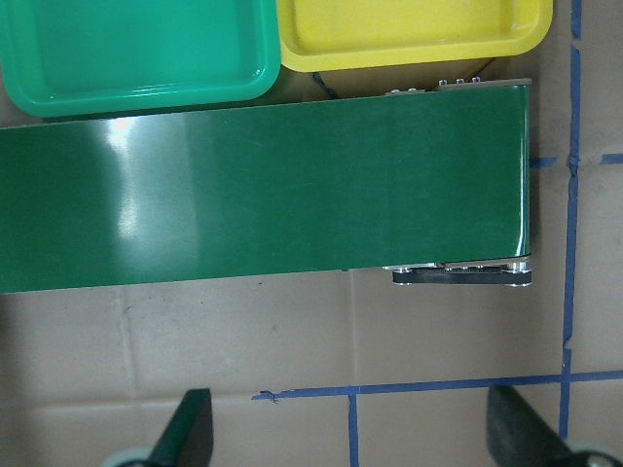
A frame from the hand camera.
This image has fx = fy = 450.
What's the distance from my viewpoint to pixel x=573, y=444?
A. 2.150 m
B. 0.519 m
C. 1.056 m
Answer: B.
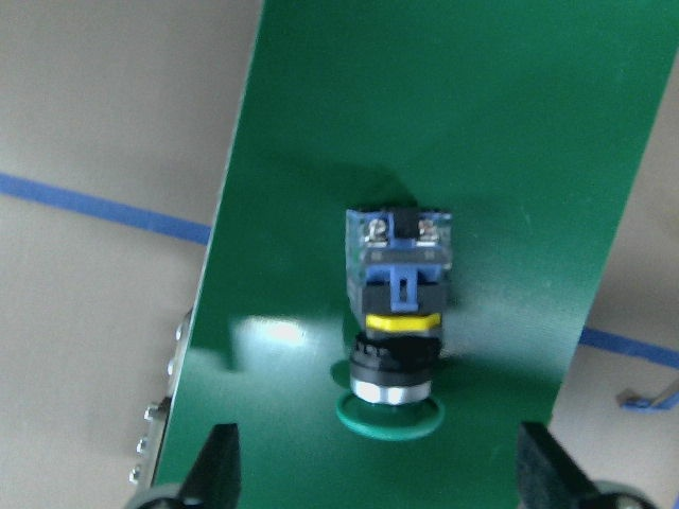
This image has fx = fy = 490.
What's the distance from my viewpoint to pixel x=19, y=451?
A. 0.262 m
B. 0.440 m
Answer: A.
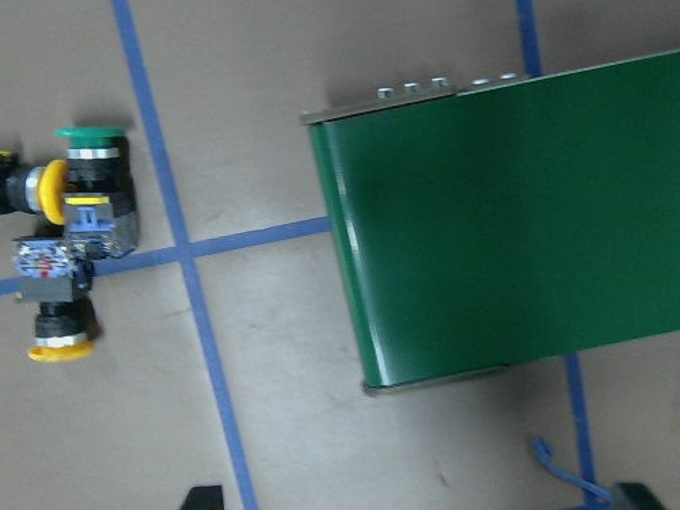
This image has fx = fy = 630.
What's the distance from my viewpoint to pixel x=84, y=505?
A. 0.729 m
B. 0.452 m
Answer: B.
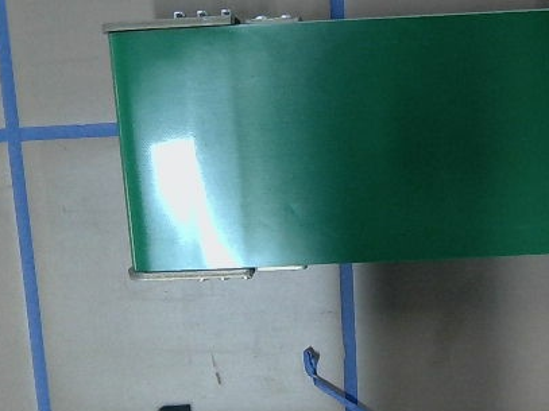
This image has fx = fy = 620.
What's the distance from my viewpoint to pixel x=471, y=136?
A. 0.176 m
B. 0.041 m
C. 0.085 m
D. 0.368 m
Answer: D.
